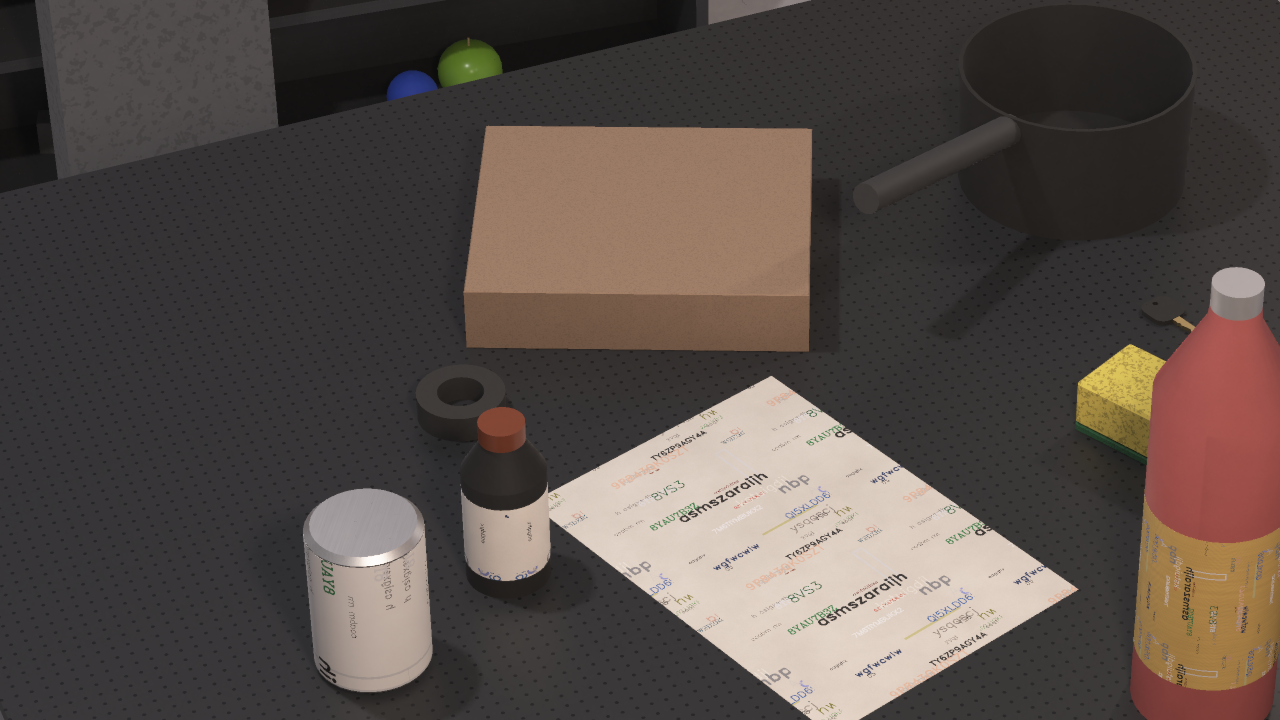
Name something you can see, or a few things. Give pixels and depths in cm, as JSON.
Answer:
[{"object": "bottle", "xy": [1212, 519], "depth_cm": 231.3}, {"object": "can", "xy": [368, 590], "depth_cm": 240.8}]

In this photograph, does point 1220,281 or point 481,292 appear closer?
point 1220,281

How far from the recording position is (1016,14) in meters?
2.903

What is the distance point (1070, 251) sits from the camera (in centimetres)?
282.5

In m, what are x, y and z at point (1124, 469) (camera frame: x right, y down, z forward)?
(0.320, 0.072, 2.626)

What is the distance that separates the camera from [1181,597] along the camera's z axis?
7.730 feet

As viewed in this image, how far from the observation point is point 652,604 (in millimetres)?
2526

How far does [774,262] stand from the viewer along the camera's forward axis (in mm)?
2737

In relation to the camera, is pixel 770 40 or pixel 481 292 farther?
pixel 770 40

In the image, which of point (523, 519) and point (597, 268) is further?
point (597, 268)

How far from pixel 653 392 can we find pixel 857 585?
0.243m

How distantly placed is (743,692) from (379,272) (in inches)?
20.25

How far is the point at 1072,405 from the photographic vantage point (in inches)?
105.61

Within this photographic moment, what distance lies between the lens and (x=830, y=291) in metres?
2.792

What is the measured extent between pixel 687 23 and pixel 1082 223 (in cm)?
156.1

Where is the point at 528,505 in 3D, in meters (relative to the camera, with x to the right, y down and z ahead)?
(-0.070, 0.091, 2.493)

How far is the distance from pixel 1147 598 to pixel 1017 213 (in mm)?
518

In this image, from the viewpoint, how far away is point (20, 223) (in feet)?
9.437
